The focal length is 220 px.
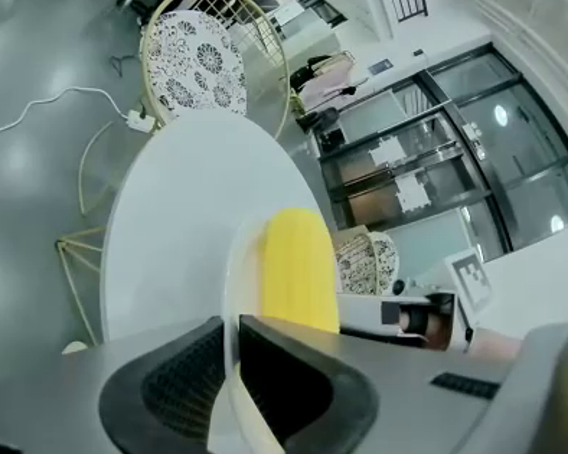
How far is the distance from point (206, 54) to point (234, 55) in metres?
0.115

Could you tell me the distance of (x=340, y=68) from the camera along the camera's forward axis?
362.7 centimetres

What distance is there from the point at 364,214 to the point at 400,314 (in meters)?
4.053

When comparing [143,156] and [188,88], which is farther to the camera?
[188,88]

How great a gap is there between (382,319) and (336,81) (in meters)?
4.615

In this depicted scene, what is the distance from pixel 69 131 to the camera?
20.16 inches

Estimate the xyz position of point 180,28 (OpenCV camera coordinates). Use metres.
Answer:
(-0.234, -0.514, 0.387)

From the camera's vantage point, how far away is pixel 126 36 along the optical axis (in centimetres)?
81.2

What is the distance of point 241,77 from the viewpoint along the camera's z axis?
25.26 inches

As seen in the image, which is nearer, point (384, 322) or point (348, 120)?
point (384, 322)

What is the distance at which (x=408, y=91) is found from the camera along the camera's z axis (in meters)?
3.807

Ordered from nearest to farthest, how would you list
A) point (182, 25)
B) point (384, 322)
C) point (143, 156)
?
point (143, 156) < point (384, 322) < point (182, 25)

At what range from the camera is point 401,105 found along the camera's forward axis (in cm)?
385.6

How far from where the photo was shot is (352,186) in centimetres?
415.7

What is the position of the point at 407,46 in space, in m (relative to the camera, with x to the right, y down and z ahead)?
(2.735, -3.540, 3.542)

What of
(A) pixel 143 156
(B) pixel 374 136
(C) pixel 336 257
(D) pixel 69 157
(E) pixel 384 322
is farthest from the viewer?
(B) pixel 374 136

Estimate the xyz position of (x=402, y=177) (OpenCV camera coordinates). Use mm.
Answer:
(2136, -831, 3771)

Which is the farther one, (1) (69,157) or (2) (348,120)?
(2) (348,120)

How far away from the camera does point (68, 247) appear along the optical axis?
1.535 feet

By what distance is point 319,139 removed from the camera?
4.519 meters

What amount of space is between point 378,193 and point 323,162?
1259 millimetres

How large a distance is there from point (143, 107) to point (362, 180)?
3905 millimetres

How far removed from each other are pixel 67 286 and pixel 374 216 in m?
4.140
